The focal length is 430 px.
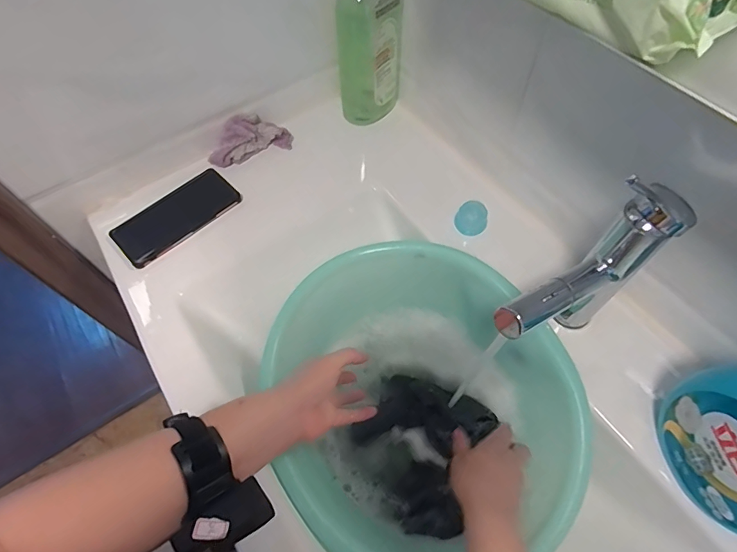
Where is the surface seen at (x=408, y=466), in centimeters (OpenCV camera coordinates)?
(5.0, 23.7, 53.7)

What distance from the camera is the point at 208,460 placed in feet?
1.113

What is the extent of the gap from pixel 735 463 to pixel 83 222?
80.7 centimetres

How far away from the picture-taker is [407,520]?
1.643 feet

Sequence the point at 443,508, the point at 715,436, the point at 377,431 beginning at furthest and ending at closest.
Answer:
the point at 377,431 > the point at 443,508 > the point at 715,436

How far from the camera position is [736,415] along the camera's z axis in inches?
13.93

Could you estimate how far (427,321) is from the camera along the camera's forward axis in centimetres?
62.6

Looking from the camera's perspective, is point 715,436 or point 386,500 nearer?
point 715,436

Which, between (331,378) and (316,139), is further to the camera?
(316,139)

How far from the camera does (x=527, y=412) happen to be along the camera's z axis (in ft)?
1.798

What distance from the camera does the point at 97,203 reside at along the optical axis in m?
0.625

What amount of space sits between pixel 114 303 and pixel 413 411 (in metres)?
0.497

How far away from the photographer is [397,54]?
643 millimetres

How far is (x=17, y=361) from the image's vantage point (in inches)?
59.17

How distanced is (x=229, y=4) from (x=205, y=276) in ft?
1.194

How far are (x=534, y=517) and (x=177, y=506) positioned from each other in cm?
35.3

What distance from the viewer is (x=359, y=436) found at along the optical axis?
55.9 centimetres

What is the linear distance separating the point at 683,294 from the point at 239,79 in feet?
2.162

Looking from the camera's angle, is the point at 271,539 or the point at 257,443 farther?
the point at 271,539

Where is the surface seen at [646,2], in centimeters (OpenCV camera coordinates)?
(15.4, -15.1, 23.9)

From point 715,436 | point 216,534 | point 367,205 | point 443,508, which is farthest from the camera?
point 367,205

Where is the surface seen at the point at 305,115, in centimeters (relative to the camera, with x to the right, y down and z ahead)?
(-10.2, -26.1, 70.2)

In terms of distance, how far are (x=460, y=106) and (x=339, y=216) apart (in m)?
0.228
